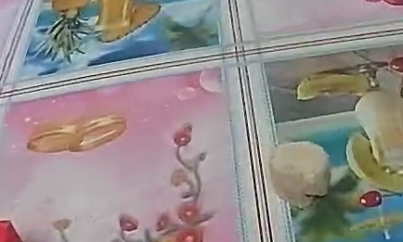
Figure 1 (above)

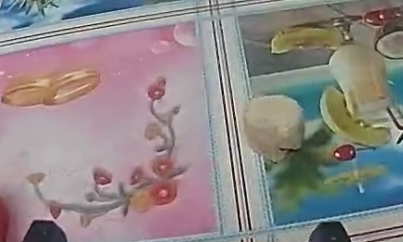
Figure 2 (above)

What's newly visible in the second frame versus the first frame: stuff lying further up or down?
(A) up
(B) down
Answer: B
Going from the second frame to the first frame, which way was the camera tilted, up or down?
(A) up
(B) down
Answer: A
